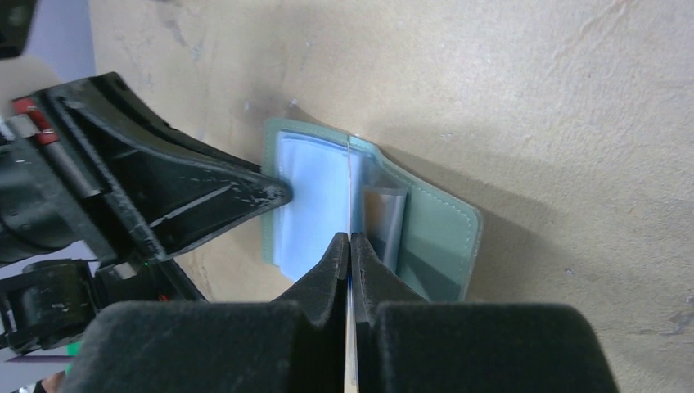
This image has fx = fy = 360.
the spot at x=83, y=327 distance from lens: 14.4 in
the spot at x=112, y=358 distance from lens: 1.2 in
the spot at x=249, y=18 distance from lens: 9.3 in
